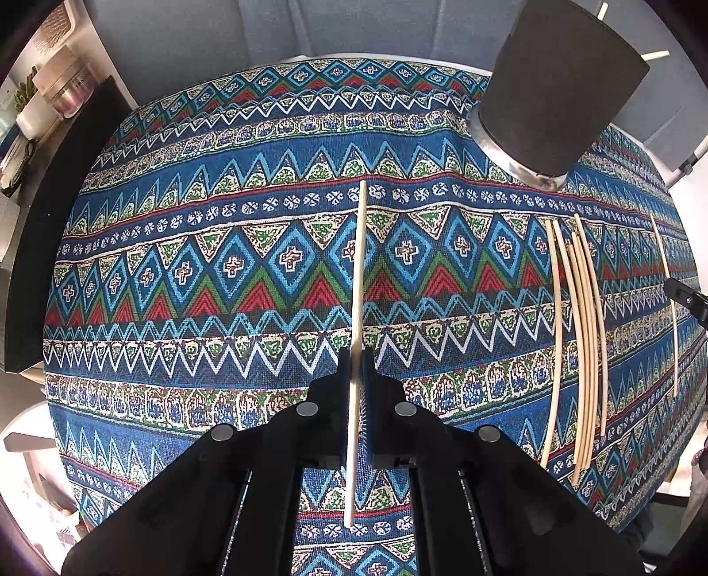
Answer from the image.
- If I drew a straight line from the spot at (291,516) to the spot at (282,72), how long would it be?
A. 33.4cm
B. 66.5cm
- A
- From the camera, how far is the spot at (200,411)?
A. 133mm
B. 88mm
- A
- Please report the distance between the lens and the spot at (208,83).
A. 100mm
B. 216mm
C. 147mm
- B
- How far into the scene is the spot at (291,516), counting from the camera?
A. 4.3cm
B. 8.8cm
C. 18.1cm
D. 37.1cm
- A
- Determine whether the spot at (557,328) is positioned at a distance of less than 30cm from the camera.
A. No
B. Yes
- B
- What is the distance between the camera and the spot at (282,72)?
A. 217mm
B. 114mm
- A
